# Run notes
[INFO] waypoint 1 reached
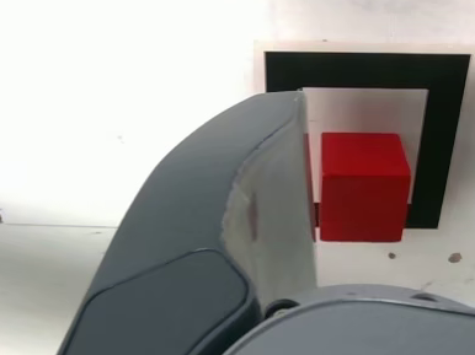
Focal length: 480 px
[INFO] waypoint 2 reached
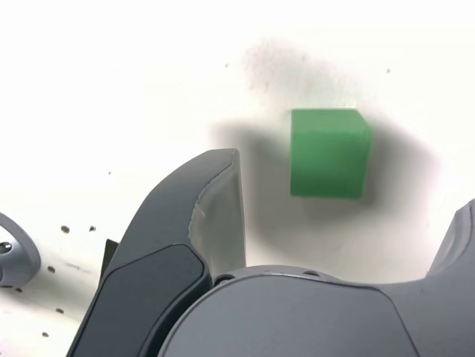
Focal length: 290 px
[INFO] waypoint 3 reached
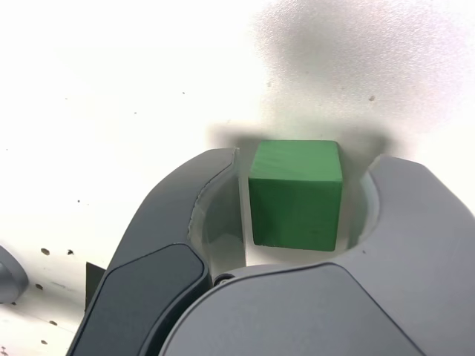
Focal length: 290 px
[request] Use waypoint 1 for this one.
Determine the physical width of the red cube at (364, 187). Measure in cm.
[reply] 4.0 centimeters.
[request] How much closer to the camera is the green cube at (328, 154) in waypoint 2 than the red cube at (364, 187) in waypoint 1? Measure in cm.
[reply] 6.4 centimeters.
